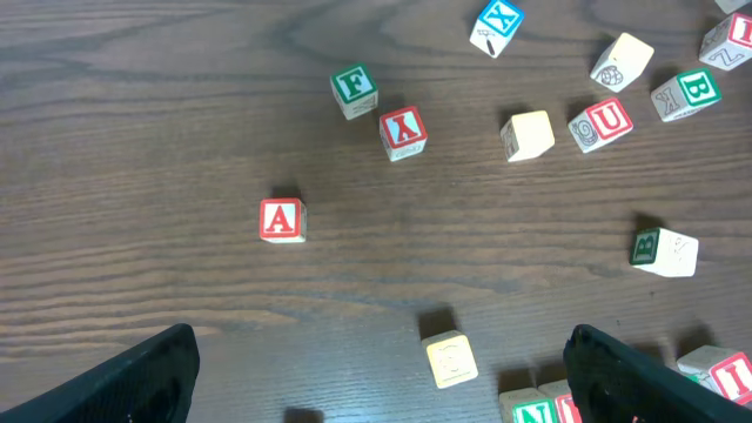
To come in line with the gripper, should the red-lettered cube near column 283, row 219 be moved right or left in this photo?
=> right
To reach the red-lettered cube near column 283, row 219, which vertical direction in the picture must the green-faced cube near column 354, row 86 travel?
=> down
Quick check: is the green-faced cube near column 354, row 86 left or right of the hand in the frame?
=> left
